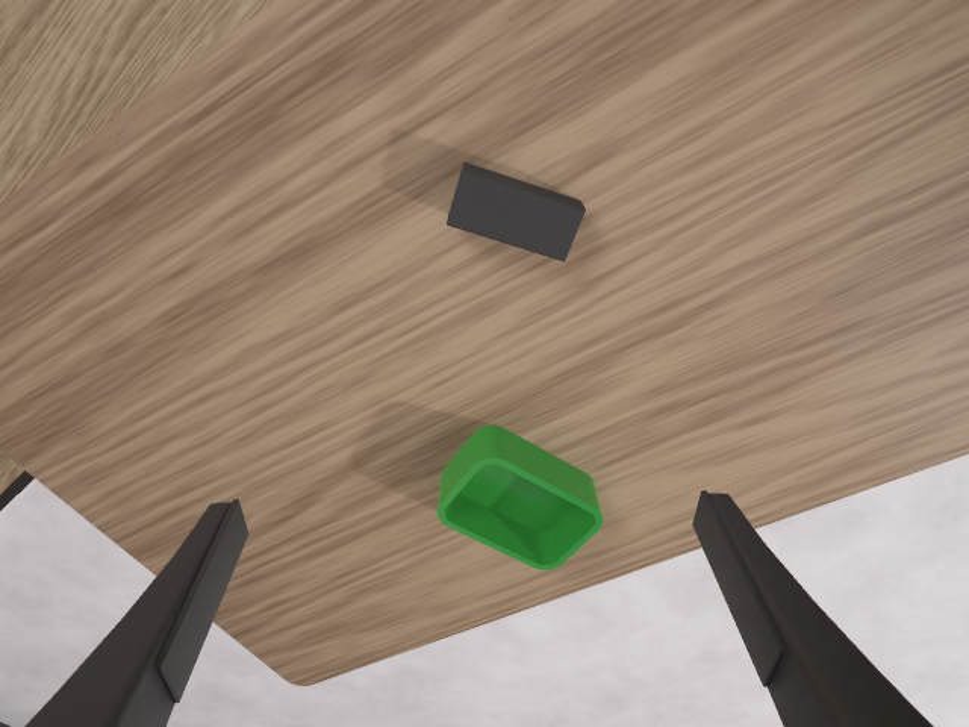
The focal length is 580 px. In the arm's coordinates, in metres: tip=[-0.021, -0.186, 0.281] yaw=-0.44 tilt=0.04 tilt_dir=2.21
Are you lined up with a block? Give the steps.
Block: pixel (515, 212)
Going straight down, the gripper lands at: (480, 226)
Gap right in the image ≈ 0.018 m
Gap up in the image ≈ 0.006 m
Image right, in the arm's axes = (cos(yaw), sin(yaw)) = (cos(-0.44), sin(-0.44)) = (0.905, -0.426)
Image up, in the arm's axes = (-sin(yaw), cos(yaw)) = (0.426, 0.905)
Move = gap right × image right + gap up × image up = 0.018 × (0.905, -0.426) + 0.006 × (0.426, 0.905) = (0.019, -0.002) m
Goal = tip + move = (-0.021, -0.186) + (0.019, -0.002) = (-0.002, -0.188) m
Distance to move = √(0.019² + (-0.002)²) = 0.019 m
Lined up (within 0.02 m)? 0.019 < 0.02, so yes
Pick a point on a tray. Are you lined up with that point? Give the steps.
Tray: pixel (518, 502)
Going straight down, the gripper lands at: (480, 226)
Gap right in the image ≈ 0.026 m
Gap up in the image ≈ -0.207 m
Image right, in the arm's axes = (cos(yaw), sin(yaw)) = (cos(-0.44), sin(-0.44)) = (0.905, -0.426)
Image up, in the arm's axes = (-sin(yaw), cos(yaw)) = (0.426, 0.905)
Move = gap right × image right + gap up × image up = 0.026 × (0.905, -0.426) + (-0.207) × (0.426, 0.905) = (-0.065, -0.198) m
Goal = tip + move = (-0.021, -0.186) + (-0.065, -0.198) = (-0.086, -0.384) m
Distance to move = √((-0.065)² + (-0.198)²) = 0.208 m
Lined up (within 0.02 m)? 0.208 ≥ 0.02, so no
